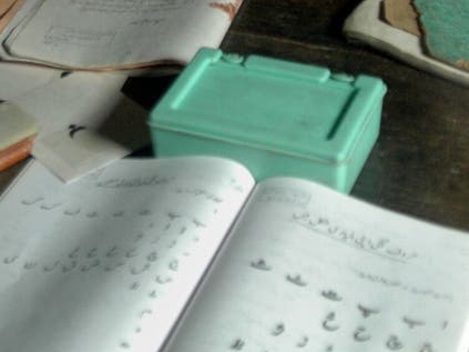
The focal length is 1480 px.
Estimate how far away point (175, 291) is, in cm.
108.7
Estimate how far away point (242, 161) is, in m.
1.186
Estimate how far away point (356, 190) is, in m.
1.166
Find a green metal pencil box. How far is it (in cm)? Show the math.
Location: (271, 117)
Edges: (157, 103), (377, 128)
Apparent span = √((377 - 157)² + (128 - 103)²) = 221 px
Actual span ≈ 17.9 cm
Depth = focal length × actual span / apparent span = 1480 × 17.9 / 221 = 119.9 cm
